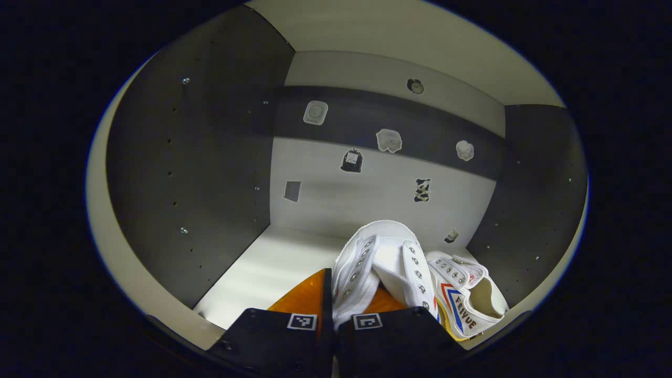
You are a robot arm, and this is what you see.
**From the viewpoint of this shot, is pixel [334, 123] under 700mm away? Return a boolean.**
true

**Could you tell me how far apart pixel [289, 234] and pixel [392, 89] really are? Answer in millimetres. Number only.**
379

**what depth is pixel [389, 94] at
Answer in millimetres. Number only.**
242

